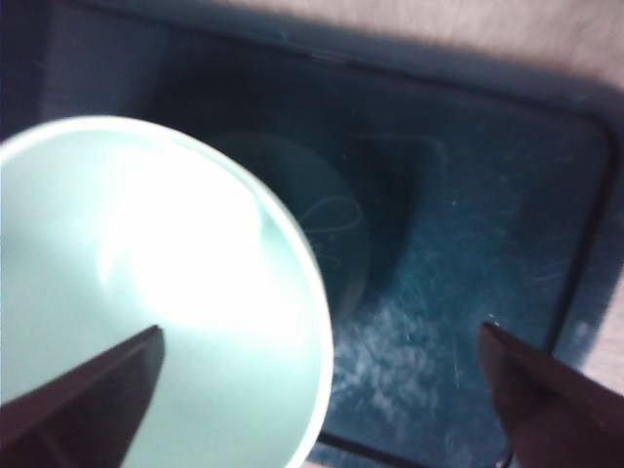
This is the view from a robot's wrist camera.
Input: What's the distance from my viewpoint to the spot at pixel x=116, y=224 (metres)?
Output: 0.172 metres
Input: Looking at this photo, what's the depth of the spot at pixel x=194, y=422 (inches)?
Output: 6.3 inches
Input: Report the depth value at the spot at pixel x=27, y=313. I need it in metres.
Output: 0.154 metres
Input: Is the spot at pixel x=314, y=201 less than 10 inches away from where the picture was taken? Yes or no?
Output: yes
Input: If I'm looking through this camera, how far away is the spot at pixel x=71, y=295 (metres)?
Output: 0.166 metres
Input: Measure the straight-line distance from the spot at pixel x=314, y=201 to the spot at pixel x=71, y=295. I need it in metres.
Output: 0.098 metres
